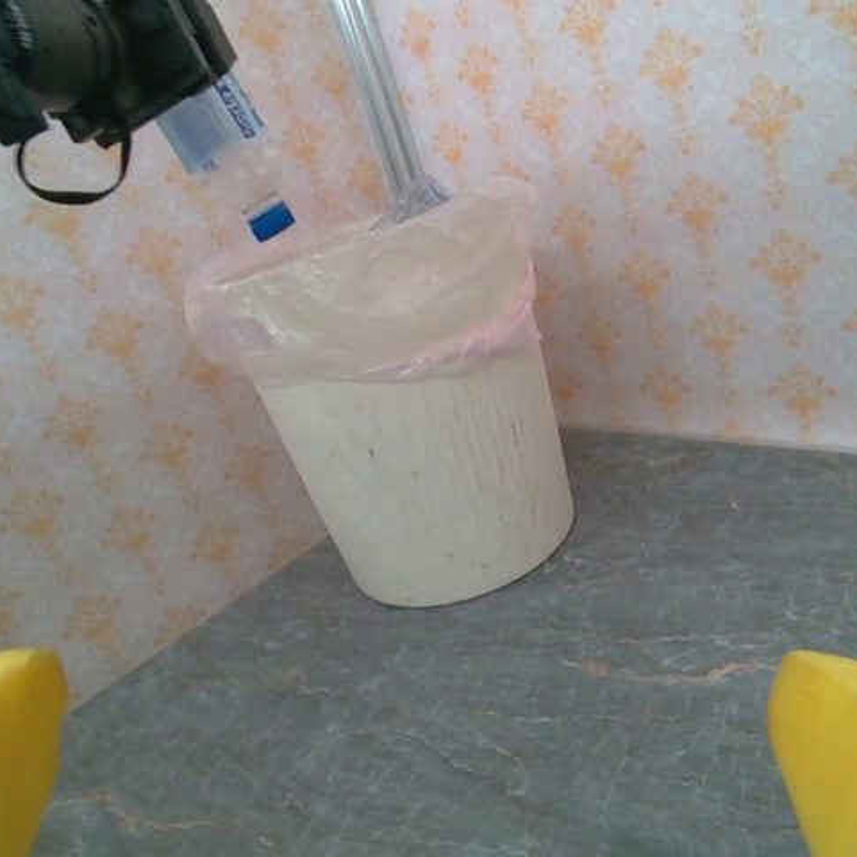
Question: Does a move to the right take the gripper away from the bin at x=388, y=349? Answer yes or no.
Answer: yes

Question: Given a maximum fingertip travel of 700 mm, is the bottle at x=218, y=134 out of reach of the gripper? Answer yes or no.
Answer: no

Question: In the photo, compared with the bottle at x=218, y=134, is the bin at x=388, y=349 down or up?
Answer: down

